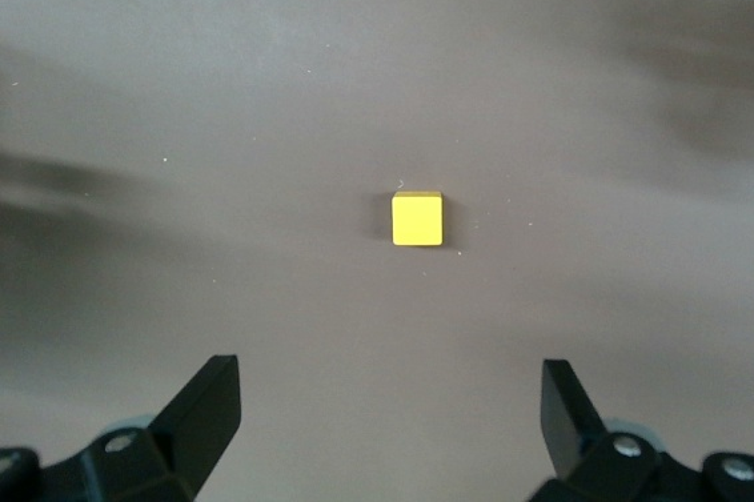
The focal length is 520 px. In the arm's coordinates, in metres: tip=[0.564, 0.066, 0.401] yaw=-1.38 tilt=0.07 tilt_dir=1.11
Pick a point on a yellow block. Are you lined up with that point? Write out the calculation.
Yellow block: at (416, 209)
Going straight down, the gripper lands at: (435, 218)
Offset right in the picture ≈ -0.019 m
Offset up in the picture ≈ 0.009 m
Picture right, in the arm's axes = (cos(yaw), sin(yaw)) = (cos(-1.38), sin(-1.38)) = (0.190, -0.982)
Picture up, in the arm's axes = (-sin(yaw), cos(yaw)) = (0.982, 0.190)
Move = offset right × picture right + offset up × picture up = -0.019 × (0.190, -0.982) + 0.009 × (0.982, 0.190) = (0.005, 0.020) m
New position = tip + move = (0.564, 0.066) + (0.005, 0.020) = (0.569, 0.086) m
Length of the move = √(0.005² + 0.020²) = 0.021 m
Lined up (within 0.02 m)? 0.021 ≥ 0.02, so no
